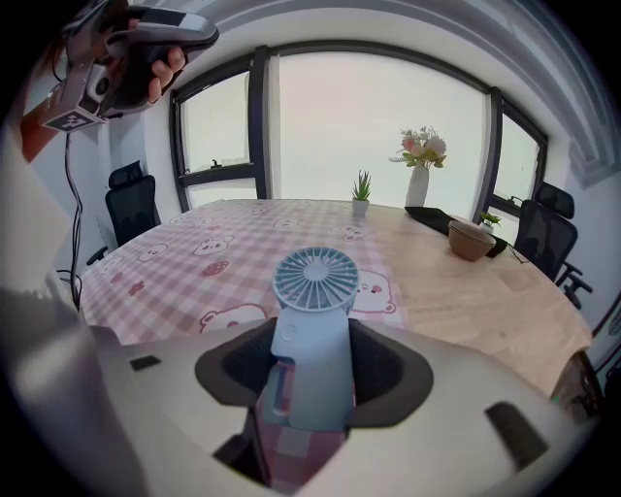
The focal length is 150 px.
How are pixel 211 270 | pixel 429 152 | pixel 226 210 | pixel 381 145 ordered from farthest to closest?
pixel 381 145, pixel 226 210, pixel 429 152, pixel 211 270

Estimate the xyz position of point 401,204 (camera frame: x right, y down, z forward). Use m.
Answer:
(0.635, -0.319, 0.944)

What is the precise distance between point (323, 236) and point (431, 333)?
0.824ft

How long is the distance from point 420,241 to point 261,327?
37.6 centimetres

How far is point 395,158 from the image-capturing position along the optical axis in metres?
0.40

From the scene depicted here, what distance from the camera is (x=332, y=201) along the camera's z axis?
62.5 cm

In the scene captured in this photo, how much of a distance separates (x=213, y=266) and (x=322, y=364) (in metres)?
0.23

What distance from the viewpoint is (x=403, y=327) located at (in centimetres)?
12.7

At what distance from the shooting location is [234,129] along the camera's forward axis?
831 mm

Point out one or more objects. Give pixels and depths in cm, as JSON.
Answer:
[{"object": "pink checked tablecloth", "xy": [195, 263], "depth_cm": 21.8}, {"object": "small pale-blue handheld fan", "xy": [315, 282], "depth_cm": 10.3}]

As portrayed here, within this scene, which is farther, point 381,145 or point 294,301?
point 381,145

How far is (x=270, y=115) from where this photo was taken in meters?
0.77

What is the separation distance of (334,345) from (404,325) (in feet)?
0.34

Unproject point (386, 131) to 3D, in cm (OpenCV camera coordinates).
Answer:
(46.7, -74.4, 72.9)

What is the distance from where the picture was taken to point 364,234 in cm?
33.0

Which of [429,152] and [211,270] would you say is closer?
[211,270]

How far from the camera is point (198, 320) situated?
0.420 feet

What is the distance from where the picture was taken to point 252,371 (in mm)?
60
